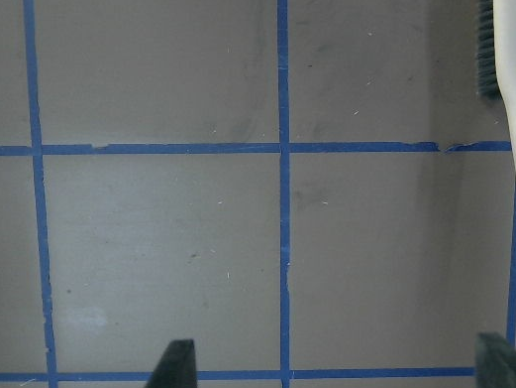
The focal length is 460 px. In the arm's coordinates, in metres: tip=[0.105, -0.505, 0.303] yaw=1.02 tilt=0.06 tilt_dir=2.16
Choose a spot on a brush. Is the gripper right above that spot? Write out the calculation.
Brush: pixel (508, 48)
Spot straight below the gripper: (305, 222)
Error right in the picture: about 0.173 m
Error up in the picture: about 0.154 m
Picture right, in the arm's axes = (cos(yaw), sin(yaw)) = (cos(1.02), sin(1.02)) = (0.523, 0.852)
Picture up, in the arm's axes = (-sin(yaw), cos(yaw)) = (-0.852, 0.523)
Move = error right * picture right + error up * picture up = 0.173 * (0.523, 0.852) + 0.154 * (-0.852, 0.523) = (-0.041, 0.228) m
Target = tip + move = (0.105, -0.505) + (-0.041, 0.228) = (0.064, -0.277) m
Length of the move = sqrt((-0.041)^2 + 0.228^2) = 0.232 m
Lined up (within 0.02 m)? 0.232 >= 0.02, so no
